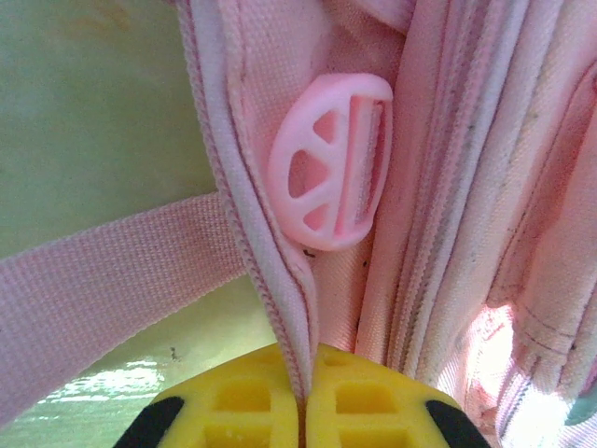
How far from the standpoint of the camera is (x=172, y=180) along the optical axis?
3.22 inches

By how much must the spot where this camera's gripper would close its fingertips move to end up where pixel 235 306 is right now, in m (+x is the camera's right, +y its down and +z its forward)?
(-0.018, -0.007, 0.004)

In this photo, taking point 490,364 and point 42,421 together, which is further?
point 490,364

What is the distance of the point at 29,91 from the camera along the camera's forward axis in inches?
2.49

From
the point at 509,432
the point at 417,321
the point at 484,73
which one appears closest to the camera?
the point at 484,73

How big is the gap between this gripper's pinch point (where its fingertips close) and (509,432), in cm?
6.8

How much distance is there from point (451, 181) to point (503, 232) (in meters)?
0.02

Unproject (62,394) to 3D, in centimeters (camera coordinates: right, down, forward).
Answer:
(-5.2, 3.8, 8.0)

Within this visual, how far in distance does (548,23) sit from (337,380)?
0.239 feet

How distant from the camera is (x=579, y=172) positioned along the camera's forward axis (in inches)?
3.01

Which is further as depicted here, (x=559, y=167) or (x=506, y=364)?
(x=506, y=364)

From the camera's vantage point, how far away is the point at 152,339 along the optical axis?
0.09m

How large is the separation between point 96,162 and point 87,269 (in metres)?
0.02

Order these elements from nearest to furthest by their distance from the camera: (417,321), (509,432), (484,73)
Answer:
1. (484,73)
2. (417,321)
3. (509,432)

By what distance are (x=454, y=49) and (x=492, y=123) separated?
0.01m

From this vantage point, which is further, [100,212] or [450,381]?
[450,381]

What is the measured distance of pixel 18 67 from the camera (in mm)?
61

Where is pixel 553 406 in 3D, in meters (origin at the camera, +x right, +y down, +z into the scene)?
(0.066, 0.047, 0.094)

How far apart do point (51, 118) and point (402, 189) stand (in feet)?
0.23

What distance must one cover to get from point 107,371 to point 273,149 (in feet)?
0.21

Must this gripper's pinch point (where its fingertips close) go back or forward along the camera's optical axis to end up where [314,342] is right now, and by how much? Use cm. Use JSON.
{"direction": "back", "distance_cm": 2.2}

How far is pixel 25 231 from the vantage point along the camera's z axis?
0.07 meters

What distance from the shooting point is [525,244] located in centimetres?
9.0

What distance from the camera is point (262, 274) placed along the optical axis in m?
0.07

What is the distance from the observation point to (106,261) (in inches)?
2.96

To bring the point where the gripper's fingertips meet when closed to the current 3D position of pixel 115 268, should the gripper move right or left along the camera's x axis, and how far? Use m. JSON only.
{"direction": "left", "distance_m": 0.039}

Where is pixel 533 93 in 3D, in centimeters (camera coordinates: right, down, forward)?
(4.3, -2.4, 6.6)
